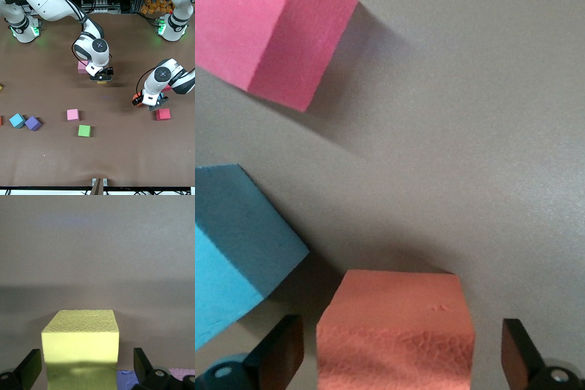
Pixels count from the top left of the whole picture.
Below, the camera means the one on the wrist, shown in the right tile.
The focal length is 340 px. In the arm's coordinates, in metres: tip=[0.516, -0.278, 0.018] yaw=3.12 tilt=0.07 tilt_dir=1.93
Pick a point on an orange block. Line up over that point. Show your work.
Orange block: pixel (396, 345)
Spot straight below the gripper: (403, 335)
Offset right in the picture ~ -0.001 m
Offset up in the picture ~ 0.016 m (as if seen from straight overhead; perspective puts the point's pixel below the landing spot)
Picture right, in the arm's axes = (cos(yaw), sin(yaw)) = (cos(3.12), sin(3.12)) = (-1.000, 0.022)
Picture up, in the arm's axes = (-sin(yaw), cos(yaw)) = (-0.022, -1.000)
Move = offset right * picture right + offset up * picture up = -0.001 * (-1.000, 0.022) + 0.016 * (-0.022, -1.000) = (0.001, -0.016) m
Target = tip + move = (0.516, -0.278) + (0.001, -0.016) = (0.517, -0.294) m
Length of the move = sqrt(0.001**2 + (-0.016)**2) = 0.016 m
Lined up already (within 0.02 m)? 0.016 < 0.02, so yes
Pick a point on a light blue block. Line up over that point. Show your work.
Light blue block: pixel (207, 257)
Spot straight below the gripper: (403, 335)
Offset right in the picture ~ -0.068 m
Offset up in the picture ~ 0.052 m
Picture right, in the arm's axes = (cos(yaw), sin(yaw)) = (cos(3.12), sin(3.12)) = (-1.000, 0.022)
Picture up, in the arm's axes = (-sin(yaw), cos(yaw)) = (-0.022, -1.000)
Move = offset right * picture right + offset up * picture up = -0.068 * (-1.000, 0.022) + 0.052 * (-0.022, -1.000) = (0.067, -0.053) m
Target = tip + move = (0.516, -0.278) + (0.067, -0.053) = (0.583, -0.331) m
Length of the move = sqrt(0.067**2 + (-0.053)**2) = 0.085 m
Lined up already (within 0.02 m)? 0.085 >= 0.02, so no
